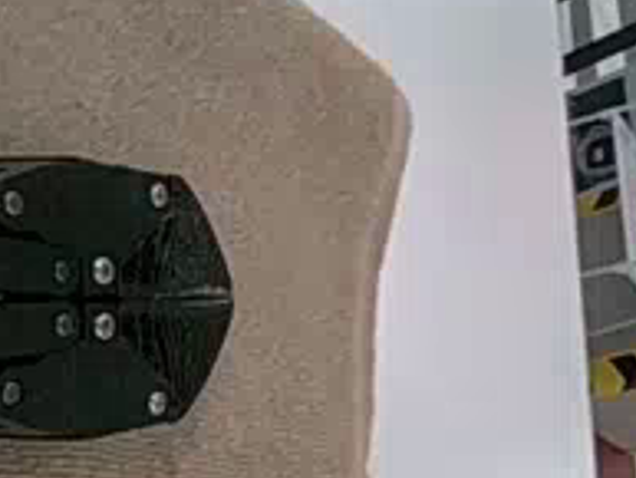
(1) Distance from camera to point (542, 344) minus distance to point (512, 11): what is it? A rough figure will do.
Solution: Roughly -14 cm.
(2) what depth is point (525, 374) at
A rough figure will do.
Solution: Roughly 40 cm.
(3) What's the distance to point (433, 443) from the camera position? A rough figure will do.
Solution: Roughly 32 cm.
